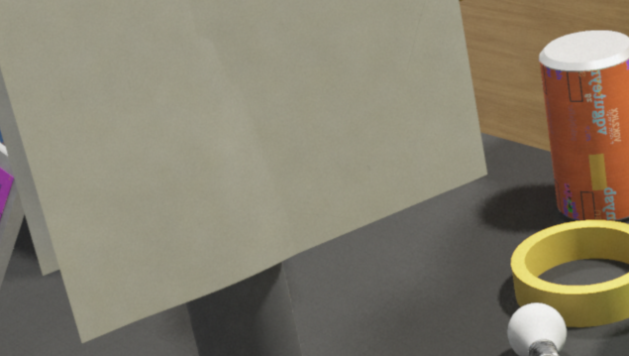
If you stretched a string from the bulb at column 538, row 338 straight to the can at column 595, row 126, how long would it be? 0.188 metres
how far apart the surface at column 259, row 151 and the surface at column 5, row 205 0.318 metres
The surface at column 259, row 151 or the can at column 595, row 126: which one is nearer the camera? the surface at column 259, row 151
